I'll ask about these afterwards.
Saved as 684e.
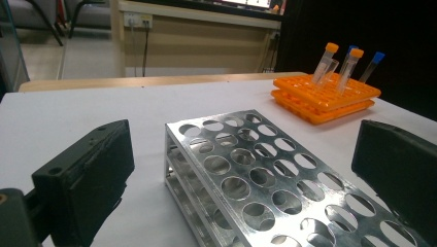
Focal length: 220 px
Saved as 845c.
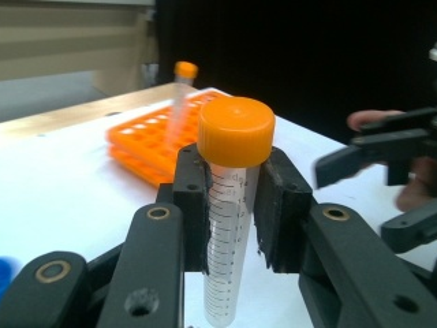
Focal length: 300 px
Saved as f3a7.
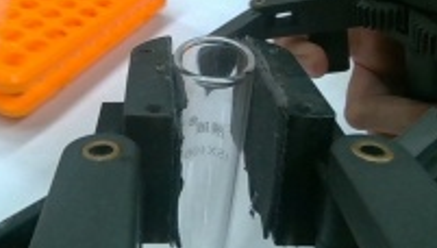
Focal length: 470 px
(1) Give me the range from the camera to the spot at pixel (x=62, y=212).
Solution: Somewhere near 6.0 centimeters.
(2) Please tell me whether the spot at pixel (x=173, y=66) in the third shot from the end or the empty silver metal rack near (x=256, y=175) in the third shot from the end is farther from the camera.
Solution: The spot at pixel (x=173, y=66) in the third shot from the end is more distant.
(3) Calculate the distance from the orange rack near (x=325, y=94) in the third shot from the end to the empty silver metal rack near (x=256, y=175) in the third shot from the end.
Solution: Roughly 32.4 centimeters.
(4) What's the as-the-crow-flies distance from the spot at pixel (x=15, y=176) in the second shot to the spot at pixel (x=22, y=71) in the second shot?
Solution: They're about 136.0 centimeters apart.
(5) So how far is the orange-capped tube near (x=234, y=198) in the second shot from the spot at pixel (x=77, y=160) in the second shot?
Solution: 33.4 centimeters
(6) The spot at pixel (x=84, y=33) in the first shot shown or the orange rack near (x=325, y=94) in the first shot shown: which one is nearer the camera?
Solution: Should be the orange rack near (x=325, y=94) in the first shot shown.
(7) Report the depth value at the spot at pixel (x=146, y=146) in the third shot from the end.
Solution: Around 28.0 centimeters.
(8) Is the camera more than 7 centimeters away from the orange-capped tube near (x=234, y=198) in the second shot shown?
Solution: yes
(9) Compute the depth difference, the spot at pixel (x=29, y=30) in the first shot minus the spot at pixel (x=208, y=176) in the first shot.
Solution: That's about 301.4 centimeters.
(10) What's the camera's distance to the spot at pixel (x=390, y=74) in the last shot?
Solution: About 24.0 centimeters from the camera.
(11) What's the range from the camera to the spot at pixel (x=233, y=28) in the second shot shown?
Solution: I'd estimate 130.9 centimeters.
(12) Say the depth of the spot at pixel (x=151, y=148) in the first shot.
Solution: 27.8 centimeters or so.
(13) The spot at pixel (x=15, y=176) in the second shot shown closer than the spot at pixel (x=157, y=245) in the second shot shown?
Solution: no
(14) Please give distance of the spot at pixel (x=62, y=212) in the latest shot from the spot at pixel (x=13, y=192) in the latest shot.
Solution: Looks like 25.0 centimeters.
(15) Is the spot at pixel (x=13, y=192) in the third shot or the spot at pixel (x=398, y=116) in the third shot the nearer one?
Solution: Pretty sure it's the spot at pixel (x=398, y=116) in the third shot.
